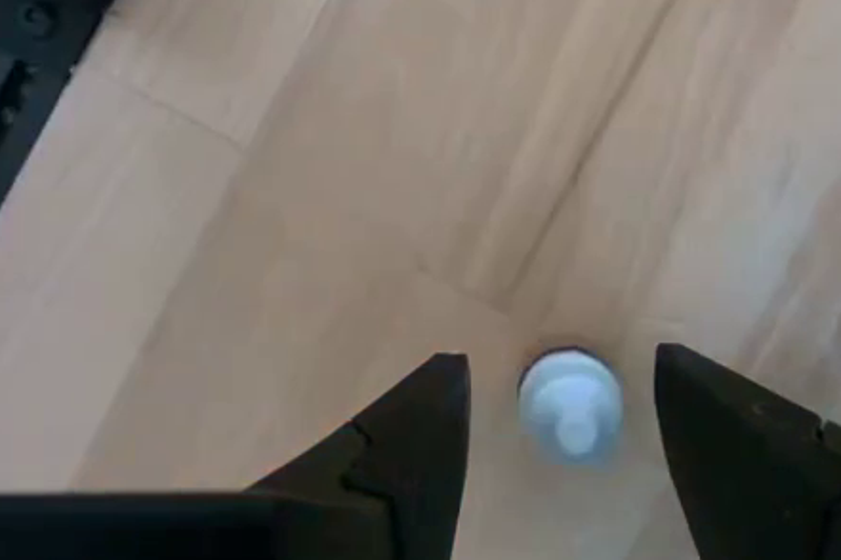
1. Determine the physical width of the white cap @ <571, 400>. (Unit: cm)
2.0 cm.
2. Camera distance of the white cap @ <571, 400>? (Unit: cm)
11.8 cm.
